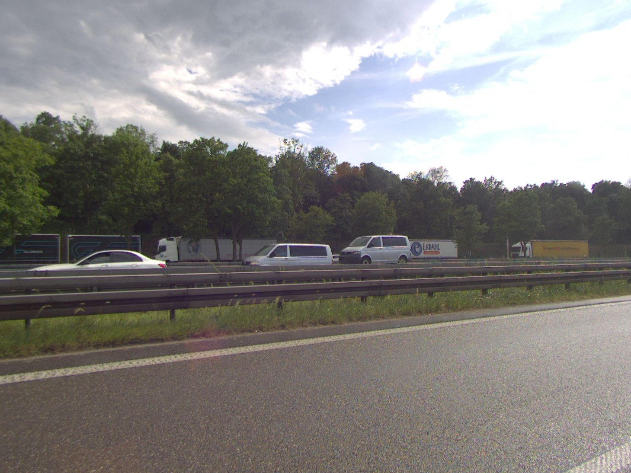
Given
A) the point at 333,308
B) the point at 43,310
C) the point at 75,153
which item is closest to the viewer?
the point at 43,310

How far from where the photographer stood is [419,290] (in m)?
10.7

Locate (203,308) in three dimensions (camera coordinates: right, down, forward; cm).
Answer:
(-216, 134, 809)

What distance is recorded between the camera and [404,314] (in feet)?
28.6

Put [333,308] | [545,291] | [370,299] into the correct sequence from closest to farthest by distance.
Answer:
1. [333,308]
2. [370,299]
3. [545,291]

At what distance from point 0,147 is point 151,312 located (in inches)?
1145

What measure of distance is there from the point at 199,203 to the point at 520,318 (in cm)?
3471

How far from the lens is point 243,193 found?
3894cm

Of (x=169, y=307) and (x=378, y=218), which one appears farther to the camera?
(x=378, y=218)

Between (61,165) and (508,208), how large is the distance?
61398mm

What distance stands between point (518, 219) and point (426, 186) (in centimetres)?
2043

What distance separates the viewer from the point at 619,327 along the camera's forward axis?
7648mm

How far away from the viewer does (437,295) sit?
31.0 feet

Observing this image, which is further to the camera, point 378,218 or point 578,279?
point 378,218

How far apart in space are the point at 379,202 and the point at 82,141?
4098cm

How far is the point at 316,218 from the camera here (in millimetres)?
39935

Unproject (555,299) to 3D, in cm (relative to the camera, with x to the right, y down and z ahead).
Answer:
(614, 156, 1117)

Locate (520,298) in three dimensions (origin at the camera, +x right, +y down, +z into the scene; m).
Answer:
(5.12, 1.51, 10.91)

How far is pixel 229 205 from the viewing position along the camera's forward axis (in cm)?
3813

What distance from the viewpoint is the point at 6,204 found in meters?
27.3

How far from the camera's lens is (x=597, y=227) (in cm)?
7046

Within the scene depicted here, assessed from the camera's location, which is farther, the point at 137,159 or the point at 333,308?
the point at 137,159

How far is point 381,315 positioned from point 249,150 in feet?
112
